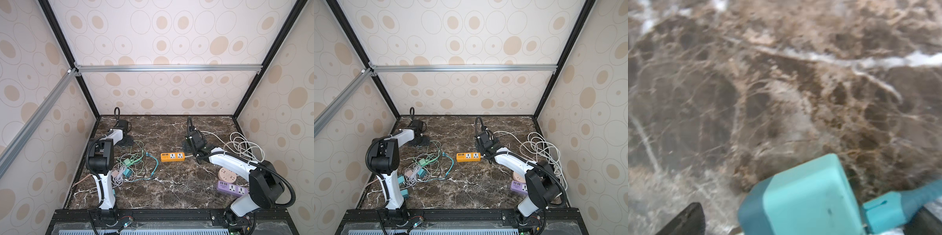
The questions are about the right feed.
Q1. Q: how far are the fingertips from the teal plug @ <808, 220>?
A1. 0.018 meters

